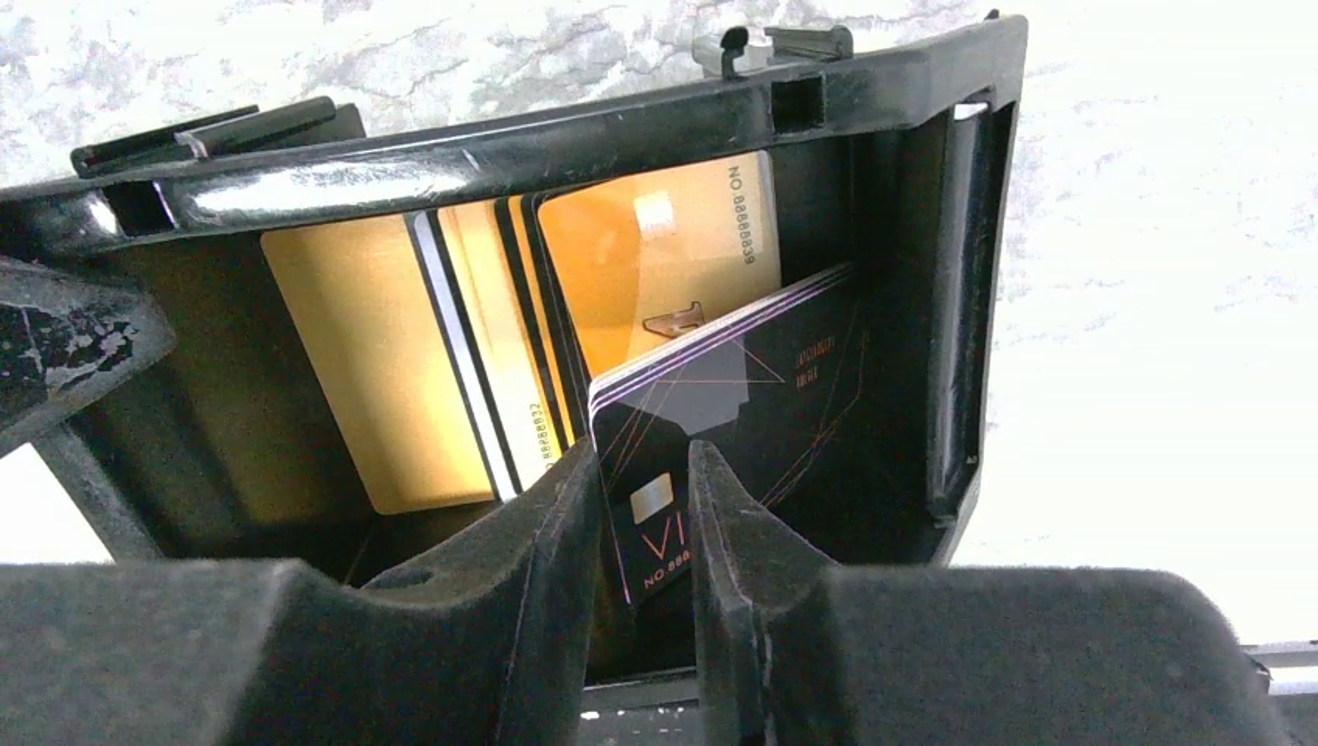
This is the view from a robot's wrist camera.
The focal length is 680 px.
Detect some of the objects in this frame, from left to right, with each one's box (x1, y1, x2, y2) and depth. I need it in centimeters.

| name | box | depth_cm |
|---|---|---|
| black plastic bin | [0, 16, 1027, 743] | 15.9 |
| gold card | [261, 216, 491, 514] | 19.2 |
| gold card | [538, 152, 782, 378] | 18.6 |

